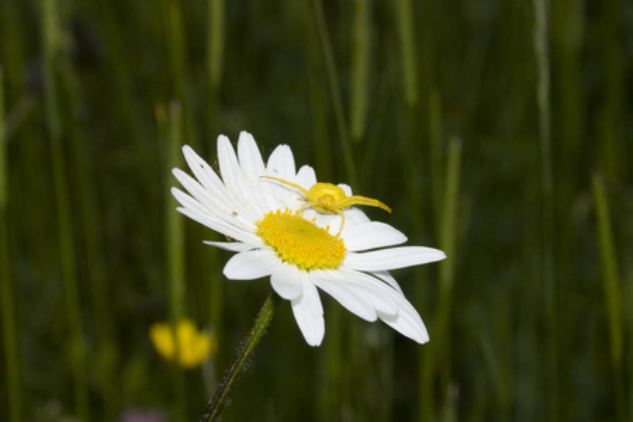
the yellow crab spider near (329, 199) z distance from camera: 18.6 cm
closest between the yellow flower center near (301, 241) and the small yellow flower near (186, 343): The yellow flower center
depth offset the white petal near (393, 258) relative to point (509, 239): -22.3 cm
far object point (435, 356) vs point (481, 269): Point (481, 269)
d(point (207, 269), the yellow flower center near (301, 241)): 5.0 cm
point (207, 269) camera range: 22.7 cm
